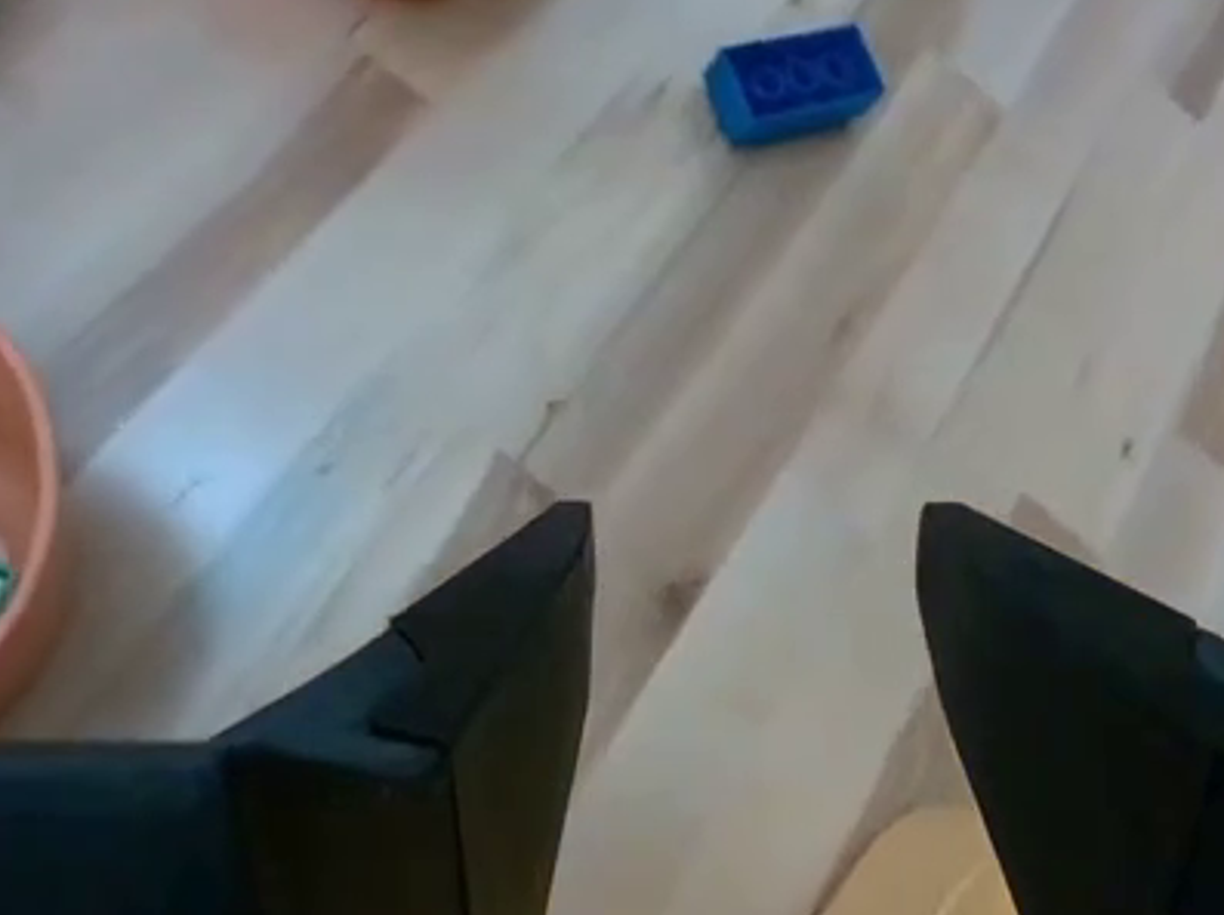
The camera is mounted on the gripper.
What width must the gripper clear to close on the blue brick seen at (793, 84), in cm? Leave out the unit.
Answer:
4
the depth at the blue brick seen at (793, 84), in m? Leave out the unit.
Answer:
0.38
